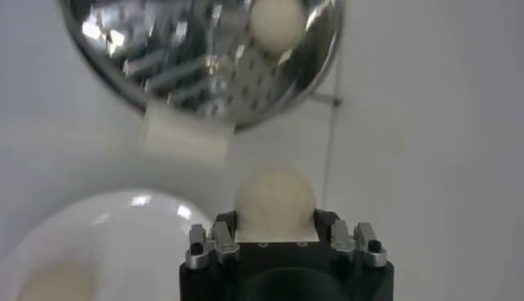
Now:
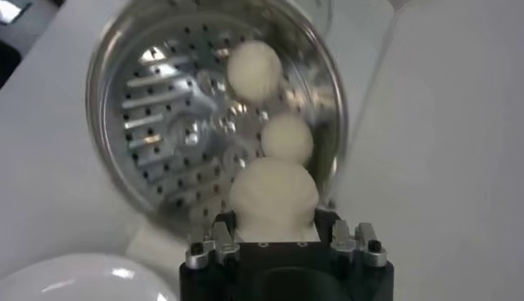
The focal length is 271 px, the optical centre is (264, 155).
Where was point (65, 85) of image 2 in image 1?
[21, 28]
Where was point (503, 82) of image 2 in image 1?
out of view
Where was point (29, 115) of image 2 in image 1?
out of view
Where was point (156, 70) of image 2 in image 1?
out of view
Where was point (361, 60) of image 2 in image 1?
out of view
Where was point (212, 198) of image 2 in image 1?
[217, 96]
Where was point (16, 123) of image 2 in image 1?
out of view
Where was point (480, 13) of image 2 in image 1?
out of view
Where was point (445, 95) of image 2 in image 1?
out of view
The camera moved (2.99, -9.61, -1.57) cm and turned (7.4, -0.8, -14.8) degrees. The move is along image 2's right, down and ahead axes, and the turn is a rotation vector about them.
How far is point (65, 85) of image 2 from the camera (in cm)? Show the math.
Match in image 1: (21, 28)
Lens distortion: small
With the camera's turn undone = (21, 28) rotated by (-7.4, 0.8, 14.8) degrees = (75, 17)
Disparity in y = 17 - 85 = -68 px
Pixels from centre = 17 - 155 = -138 px
Depth = (focal length * move down - pixels from centre * move ahead) / disparity = (271 * (-9.61) - (-138) * (-1.57)) / (-68) = (-2604.31 - 216.66) / (-68) = -2820.97 / (-68) = 41.5 cm
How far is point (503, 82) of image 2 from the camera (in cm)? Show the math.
Match in image 1: out of view, so can't triangulate
Estimated depth ≈ 41.9 cm
